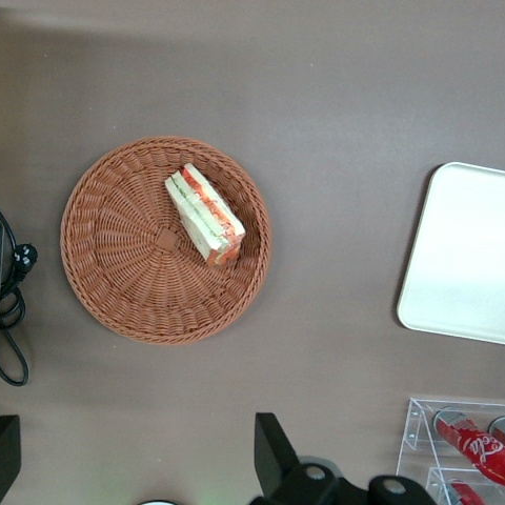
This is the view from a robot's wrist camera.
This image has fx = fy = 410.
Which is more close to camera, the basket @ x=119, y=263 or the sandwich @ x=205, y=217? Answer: sandwich
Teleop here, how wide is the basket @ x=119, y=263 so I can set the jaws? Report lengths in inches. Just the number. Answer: 11.6
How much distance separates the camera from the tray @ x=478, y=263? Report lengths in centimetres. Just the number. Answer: 63.9
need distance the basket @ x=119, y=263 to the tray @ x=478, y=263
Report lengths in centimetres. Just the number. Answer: 56.0
